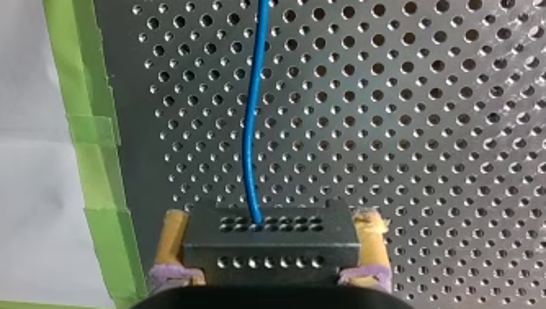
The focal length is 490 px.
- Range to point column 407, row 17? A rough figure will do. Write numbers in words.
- Thirty-two centimetres
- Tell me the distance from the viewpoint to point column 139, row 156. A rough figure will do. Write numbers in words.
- Forty centimetres
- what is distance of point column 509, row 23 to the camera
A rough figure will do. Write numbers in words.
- Thirty-one centimetres
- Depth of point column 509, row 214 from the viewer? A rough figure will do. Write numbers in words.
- Thirty-nine centimetres
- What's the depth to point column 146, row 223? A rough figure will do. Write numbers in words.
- Forty-four centimetres
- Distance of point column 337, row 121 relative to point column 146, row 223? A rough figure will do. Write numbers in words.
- Twenty centimetres
